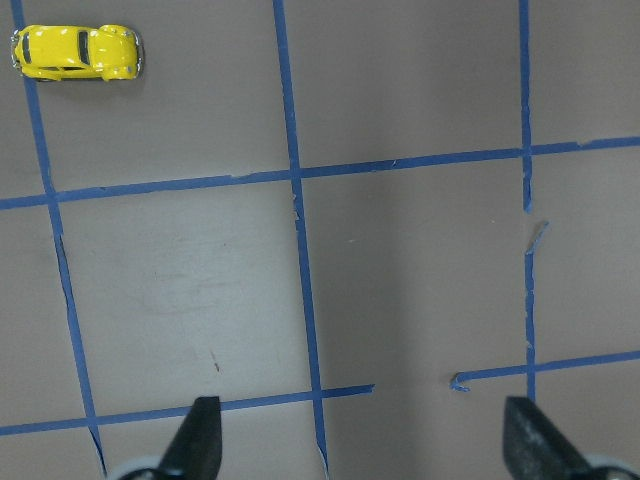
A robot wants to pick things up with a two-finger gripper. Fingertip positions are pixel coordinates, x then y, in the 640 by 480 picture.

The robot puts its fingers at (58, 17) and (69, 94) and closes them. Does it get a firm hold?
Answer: Yes

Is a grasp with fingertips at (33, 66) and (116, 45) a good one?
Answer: No

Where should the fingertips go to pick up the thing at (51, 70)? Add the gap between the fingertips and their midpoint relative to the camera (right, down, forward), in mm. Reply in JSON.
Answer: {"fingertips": [[73, 20], [78, 91]], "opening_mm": 63, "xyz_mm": [-229, -172, 429]}

